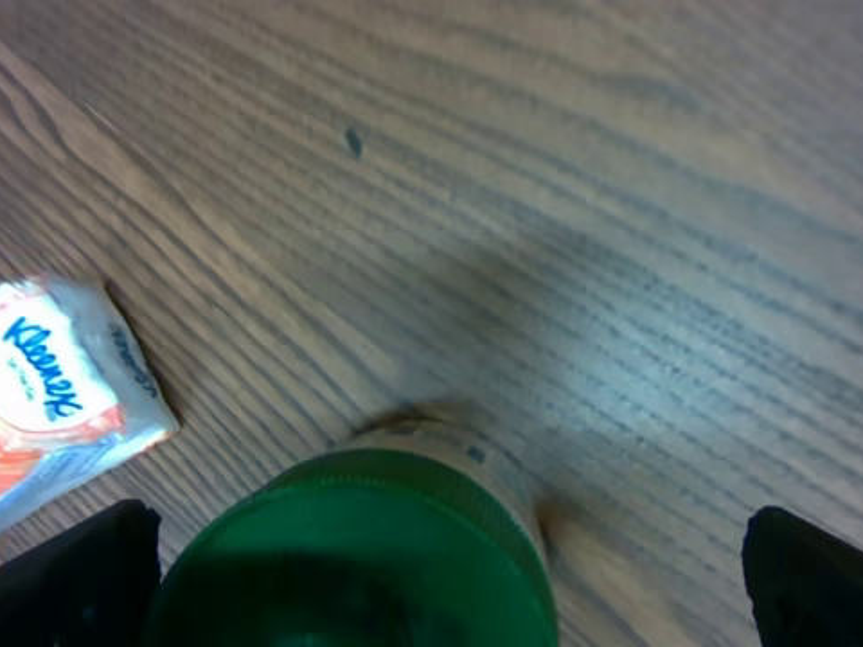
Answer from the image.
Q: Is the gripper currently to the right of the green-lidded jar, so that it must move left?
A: Yes
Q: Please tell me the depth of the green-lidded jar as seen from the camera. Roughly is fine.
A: 9 centimetres
